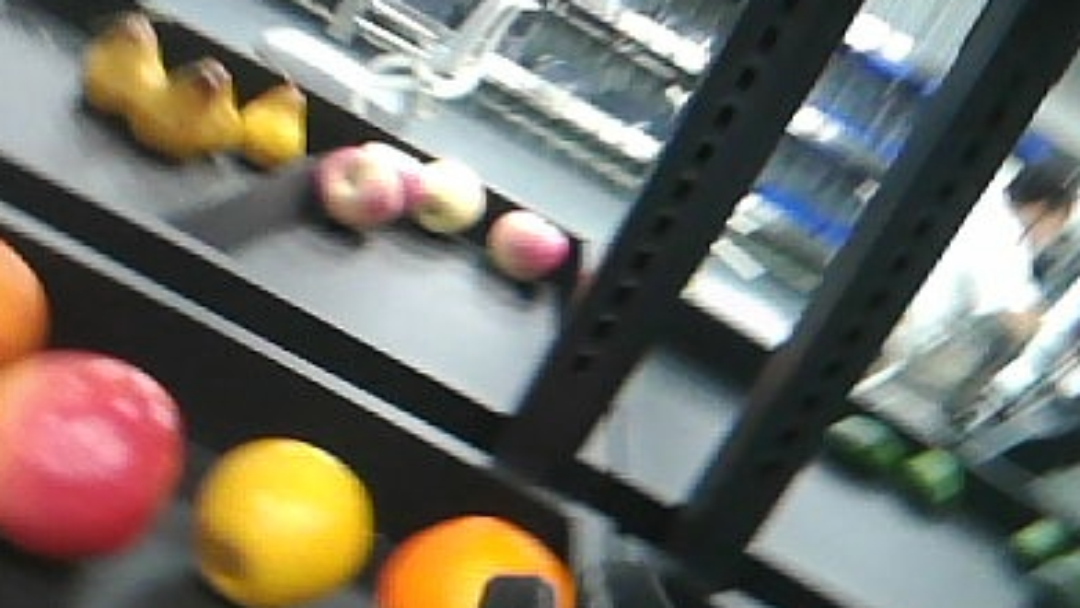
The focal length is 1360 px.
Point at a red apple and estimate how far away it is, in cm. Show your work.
Pixel: (75, 473)
Edge pixels: (49, 557), (107, 358)
Apparent size = sqrt((107 - 49)^2 + (557 - 358)^2) = 207 px
Real size ≈ 9.1 cm
Distance from the camera = focal length * real size / apparent size = 1360 * 9.1 / 207 = 59.8 cm
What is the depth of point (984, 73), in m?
0.769
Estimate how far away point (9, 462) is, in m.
0.580
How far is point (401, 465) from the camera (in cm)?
81.3
